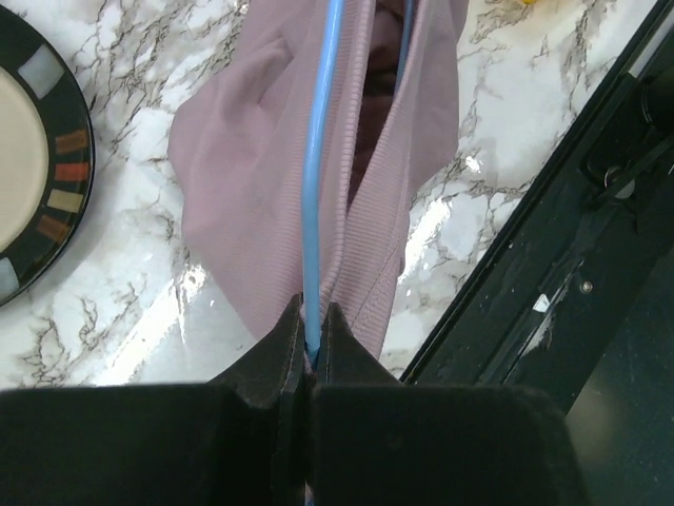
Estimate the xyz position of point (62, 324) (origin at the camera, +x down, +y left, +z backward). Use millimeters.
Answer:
(45, 188, -277)

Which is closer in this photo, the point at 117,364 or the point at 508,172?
the point at 117,364

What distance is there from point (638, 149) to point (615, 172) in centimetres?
3.2

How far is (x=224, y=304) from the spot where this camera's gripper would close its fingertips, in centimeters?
16.8

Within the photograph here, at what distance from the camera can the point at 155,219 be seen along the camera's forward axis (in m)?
0.29

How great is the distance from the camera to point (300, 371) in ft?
0.28

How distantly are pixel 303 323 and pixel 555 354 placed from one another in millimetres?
298

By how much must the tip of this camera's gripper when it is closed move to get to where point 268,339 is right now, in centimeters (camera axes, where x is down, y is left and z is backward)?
(0.2, 1.2, 4.5)

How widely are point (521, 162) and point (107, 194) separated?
0.33m

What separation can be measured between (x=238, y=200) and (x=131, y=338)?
5.29 inches

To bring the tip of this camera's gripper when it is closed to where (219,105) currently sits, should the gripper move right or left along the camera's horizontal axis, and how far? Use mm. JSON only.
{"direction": "left", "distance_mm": 65}

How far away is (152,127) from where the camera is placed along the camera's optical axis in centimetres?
29.7

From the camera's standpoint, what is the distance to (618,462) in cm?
34.4

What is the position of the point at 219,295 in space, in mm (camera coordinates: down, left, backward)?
(27, 87, -298)

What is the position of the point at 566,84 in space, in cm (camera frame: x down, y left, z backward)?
(-15.4, -20.2, -36.4)

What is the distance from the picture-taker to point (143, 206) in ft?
0.96

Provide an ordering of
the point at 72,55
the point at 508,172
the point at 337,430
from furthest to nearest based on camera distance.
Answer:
the point at 508,172, the point at 72,55, the point at 337,430

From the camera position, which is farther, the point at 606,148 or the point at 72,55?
the point at 606,148

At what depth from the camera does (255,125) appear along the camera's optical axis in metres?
0.25

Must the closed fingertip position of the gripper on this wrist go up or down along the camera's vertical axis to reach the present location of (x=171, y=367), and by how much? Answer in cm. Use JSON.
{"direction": "down", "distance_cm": 5.8}

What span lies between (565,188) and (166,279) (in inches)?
13.13

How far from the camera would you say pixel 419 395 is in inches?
1.29

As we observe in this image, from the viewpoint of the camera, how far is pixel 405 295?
322 millimetres

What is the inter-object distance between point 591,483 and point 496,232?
0.22 m

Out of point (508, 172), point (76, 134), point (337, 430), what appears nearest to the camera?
point (337, 430)

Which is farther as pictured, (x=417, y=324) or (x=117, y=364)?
(x=417, y=324)

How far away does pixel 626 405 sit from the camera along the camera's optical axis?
1.146 feet
